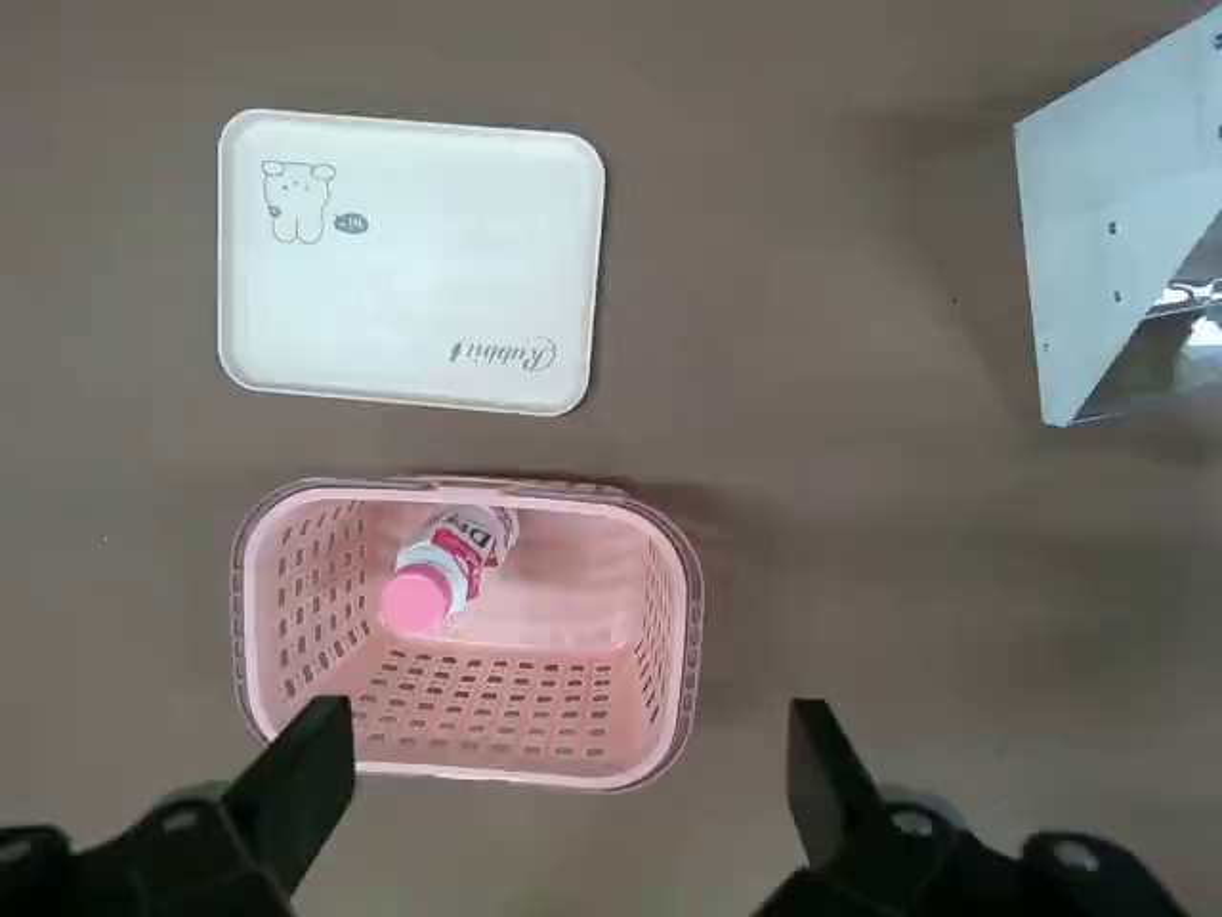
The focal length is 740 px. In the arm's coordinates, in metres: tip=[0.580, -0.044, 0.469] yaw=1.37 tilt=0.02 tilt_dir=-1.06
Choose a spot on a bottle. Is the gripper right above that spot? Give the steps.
Bottle: pixel (464, 543)
Where the gripper would land: (622, 450)
Error right in the image ~ -0.103 m
Error up in the image ~ -0.046 m
Image right, in the arm's axes = (cos(yaw), sin(yaw)) = (cos(1.37), sin(1.37)) = (0.199, 0.980)
Image up, in the arm's axes = (-sin(yaw), cos(yaw)) = (-0.980, 0.199)
Move = error right * image right + error up * image up = -0.103 * (0.199, 0.980) + (-0.046) * (-0.980, 0.199) = (0.025, -0.110) m
Goal = tip + move = (0.580, -0.044) + (0.025, -0.110) = (0.605, -0.154) m
Distance to move = sqrt(0.025**2 + (-0.110)**2) = 0.113 m
Lined up (within 0.02 m)? 0.113 >= 0.02, so no
